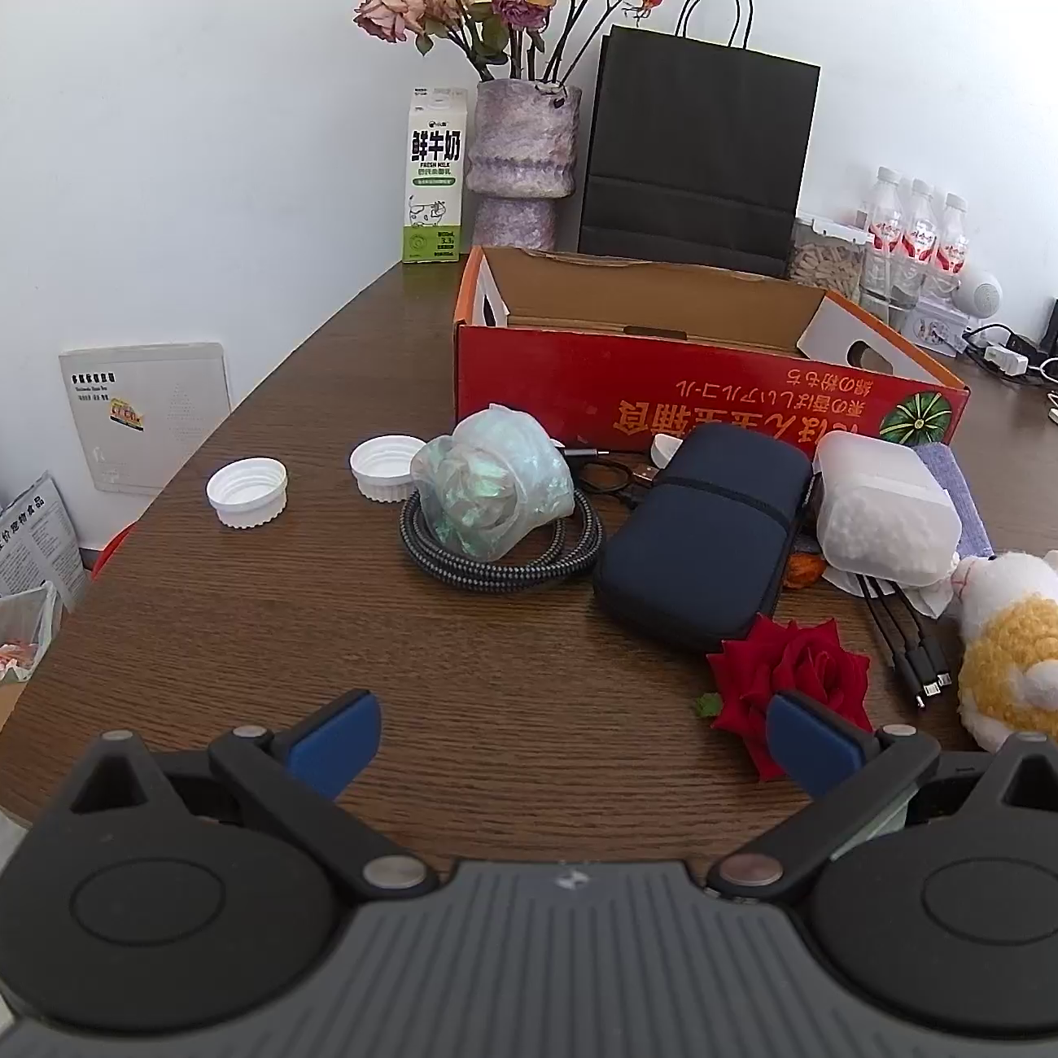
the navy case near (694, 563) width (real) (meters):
0.066
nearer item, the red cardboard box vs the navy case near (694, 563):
navy case
